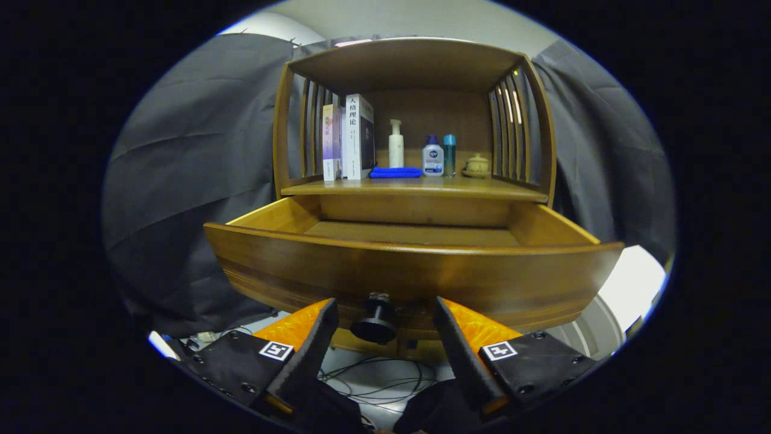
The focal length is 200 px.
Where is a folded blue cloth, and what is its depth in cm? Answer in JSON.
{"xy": [396, 170], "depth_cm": 49.1}
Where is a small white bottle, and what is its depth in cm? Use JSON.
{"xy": [432, 157], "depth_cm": 50.7}
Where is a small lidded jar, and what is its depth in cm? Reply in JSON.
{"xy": [477, 165], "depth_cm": 49.9}
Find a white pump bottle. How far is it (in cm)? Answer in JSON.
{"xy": [396, 144], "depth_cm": 51.8}
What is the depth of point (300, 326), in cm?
9.3
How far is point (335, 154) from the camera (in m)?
0.462
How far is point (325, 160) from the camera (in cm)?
46.0
